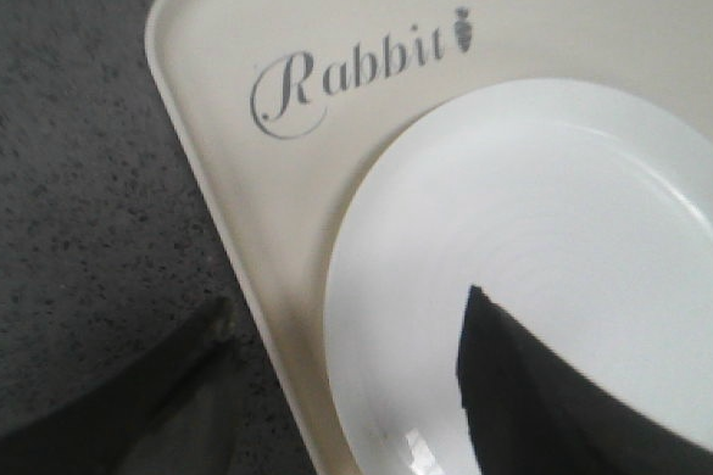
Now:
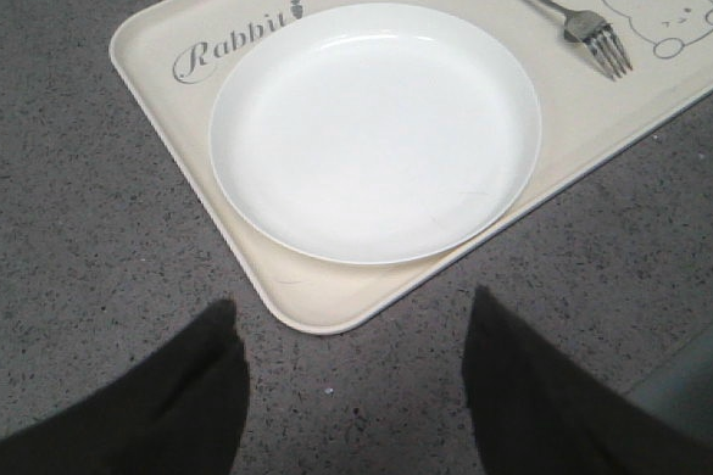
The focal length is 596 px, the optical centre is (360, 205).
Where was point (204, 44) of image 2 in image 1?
[307, 59]
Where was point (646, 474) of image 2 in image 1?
on the gripper
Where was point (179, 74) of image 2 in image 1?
[261, 113]
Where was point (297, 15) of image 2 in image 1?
[463, 42]
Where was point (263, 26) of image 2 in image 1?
[408, 49]
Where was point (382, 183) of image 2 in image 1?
hidden
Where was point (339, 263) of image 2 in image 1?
out of view
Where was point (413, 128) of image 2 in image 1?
[621, 327]
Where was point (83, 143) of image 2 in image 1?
[77, 217]
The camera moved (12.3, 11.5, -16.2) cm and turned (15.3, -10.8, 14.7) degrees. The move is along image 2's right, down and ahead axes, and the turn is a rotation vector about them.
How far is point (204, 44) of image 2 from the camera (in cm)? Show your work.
Match in image 1: (307, 59)
Lens distortion: small
Without the rotation = (307, 59) rotated by (-15.3, 10.8, -14.7) degrees = (405, 223)
Shift in x = 405 − 204 = 201 px
Pixels from centre = 405 − 360 = 45 px
Depth = (focal length × move right − pixels from centre × move ahead) ÷ shift = (596 × 12.3 − 45 × (-16.2)) ÷ 201 = (7330.8 − (-729)) ÷ 201 = 8059.8 ÷ 201 = 40.1 cm
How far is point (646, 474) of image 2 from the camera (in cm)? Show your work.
Match in image 1: it moves with the camera, so can't triangulate
Estimated depth ≈ 6.5 cm
